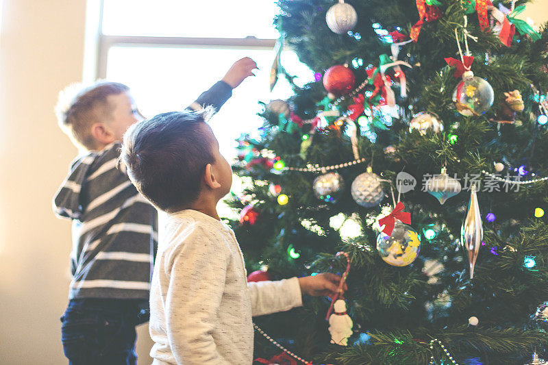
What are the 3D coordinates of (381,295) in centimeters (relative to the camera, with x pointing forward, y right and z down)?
(103, 24, 25)

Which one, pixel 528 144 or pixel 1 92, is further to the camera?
pixel 1 92

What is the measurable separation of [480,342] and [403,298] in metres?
0.20

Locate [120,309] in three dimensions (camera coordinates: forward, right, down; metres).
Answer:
(1.18, -0.39, 0.33)

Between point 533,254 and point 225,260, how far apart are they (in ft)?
2.35

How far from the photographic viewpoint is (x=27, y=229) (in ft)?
6.63

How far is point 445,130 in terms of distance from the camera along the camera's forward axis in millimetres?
1123

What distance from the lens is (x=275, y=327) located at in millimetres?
1233

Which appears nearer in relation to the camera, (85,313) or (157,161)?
(157,161)

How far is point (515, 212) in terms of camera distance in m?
1.21

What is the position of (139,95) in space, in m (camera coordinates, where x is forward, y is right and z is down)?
(2.22, -0.65, -0.42)

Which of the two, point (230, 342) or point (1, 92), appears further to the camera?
point (1, 92)

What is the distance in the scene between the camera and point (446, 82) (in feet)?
3.55

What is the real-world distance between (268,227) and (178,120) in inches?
17.9

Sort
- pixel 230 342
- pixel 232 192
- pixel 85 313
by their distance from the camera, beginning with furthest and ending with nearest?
pixel 232 192 → pixel 85 313 → pixel 230 342

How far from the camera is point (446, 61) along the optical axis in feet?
3.51

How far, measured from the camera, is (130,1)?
90.7 inches

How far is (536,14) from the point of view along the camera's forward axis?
196 cm

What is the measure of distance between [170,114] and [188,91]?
1.32 meters

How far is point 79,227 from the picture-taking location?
1280mm

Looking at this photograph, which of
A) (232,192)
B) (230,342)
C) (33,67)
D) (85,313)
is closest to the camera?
(230,342)

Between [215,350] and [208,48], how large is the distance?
1.72 metres

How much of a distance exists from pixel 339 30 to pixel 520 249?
0.69m
